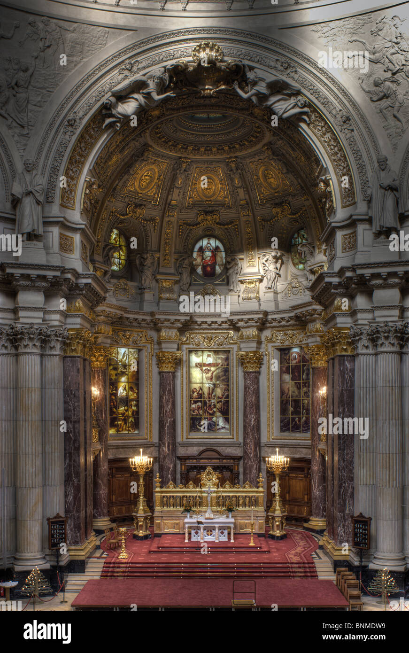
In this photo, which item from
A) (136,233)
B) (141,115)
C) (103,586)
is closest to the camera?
(103,586)

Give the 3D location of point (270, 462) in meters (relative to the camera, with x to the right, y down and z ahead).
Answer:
(2.72, 5.60, 26.58)

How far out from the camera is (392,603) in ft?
63.9

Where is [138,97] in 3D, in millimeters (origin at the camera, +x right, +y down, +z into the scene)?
(-2392, -8347, 23547)

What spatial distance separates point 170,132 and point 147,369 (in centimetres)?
1105

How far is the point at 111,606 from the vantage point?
1856 cm

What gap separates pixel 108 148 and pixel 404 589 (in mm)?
18528

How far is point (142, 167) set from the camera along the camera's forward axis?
1145 inches

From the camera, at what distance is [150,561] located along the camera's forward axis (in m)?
22.3

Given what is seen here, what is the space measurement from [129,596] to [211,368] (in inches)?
562

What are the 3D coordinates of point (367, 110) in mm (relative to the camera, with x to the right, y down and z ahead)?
(5619, -7435, 22250)

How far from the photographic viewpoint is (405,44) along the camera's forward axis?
2188 centimetres

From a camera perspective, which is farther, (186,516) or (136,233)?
(136,233)

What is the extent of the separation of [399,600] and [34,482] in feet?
39.3

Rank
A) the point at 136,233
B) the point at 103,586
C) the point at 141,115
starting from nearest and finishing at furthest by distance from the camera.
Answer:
the point at 103,586, the point at 141,115, the point at 136,233

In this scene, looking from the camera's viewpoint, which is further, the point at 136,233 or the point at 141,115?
the point at 136,233

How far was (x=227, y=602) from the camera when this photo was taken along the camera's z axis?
18656mm

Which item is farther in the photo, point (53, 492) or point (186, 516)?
point (186, 516)

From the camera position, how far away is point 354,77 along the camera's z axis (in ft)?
73.9

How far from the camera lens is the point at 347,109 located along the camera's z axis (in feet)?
73.9

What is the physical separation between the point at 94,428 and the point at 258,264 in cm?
1132

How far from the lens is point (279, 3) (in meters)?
23.2

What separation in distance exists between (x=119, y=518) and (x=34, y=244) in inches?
541
